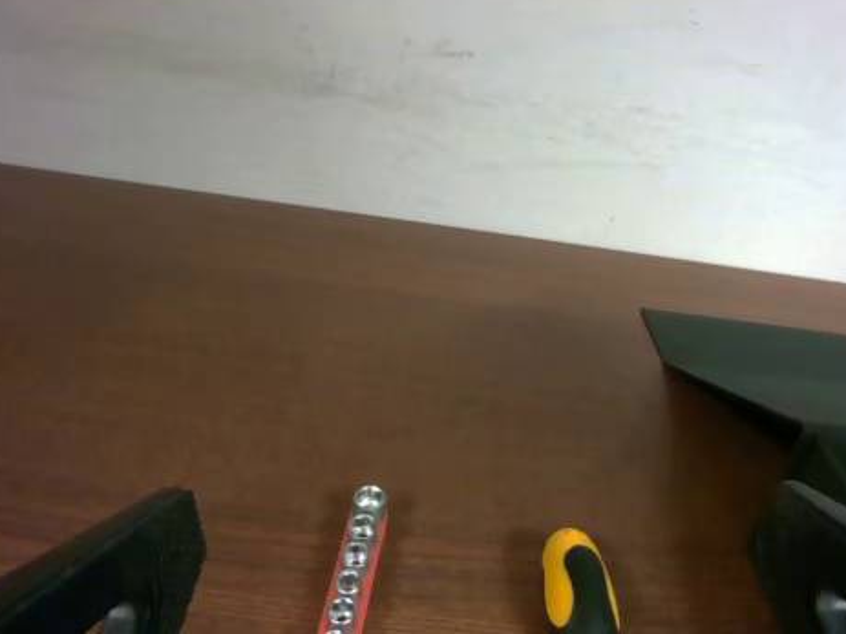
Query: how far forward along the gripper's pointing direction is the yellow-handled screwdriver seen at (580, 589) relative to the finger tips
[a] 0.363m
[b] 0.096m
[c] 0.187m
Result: b
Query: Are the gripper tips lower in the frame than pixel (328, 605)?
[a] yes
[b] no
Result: b
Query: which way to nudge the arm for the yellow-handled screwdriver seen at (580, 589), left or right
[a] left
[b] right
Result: b
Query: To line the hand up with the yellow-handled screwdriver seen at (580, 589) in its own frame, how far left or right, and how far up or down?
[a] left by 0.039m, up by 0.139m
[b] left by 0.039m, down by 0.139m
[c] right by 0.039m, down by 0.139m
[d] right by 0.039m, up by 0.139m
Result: c
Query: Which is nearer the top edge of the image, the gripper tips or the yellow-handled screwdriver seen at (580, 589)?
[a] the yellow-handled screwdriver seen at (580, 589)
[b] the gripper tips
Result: b
